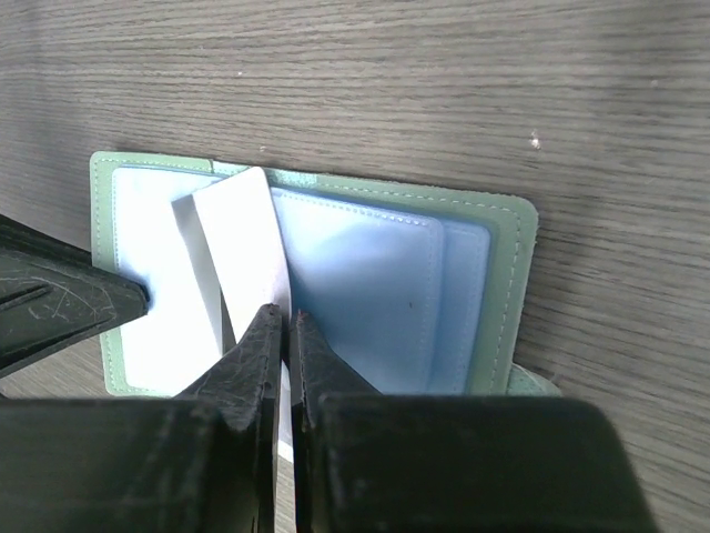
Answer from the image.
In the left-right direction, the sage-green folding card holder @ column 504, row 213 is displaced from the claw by 51 millimeters to the right.
